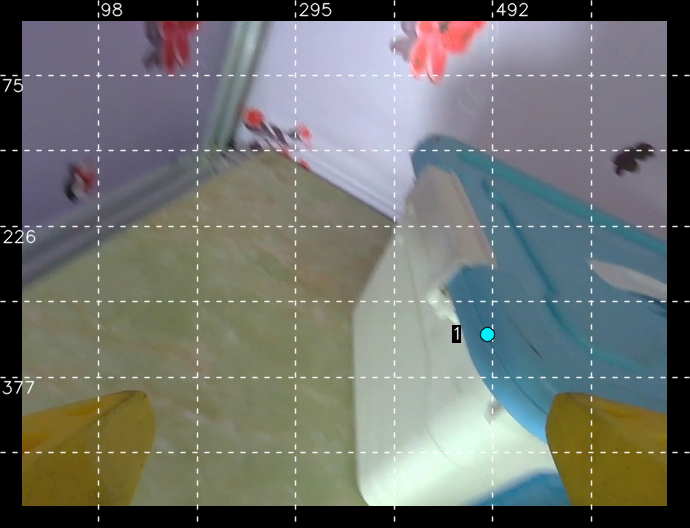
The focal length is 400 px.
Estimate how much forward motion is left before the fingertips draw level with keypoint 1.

Roughly 2.1 inches.

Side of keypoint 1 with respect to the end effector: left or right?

Right!

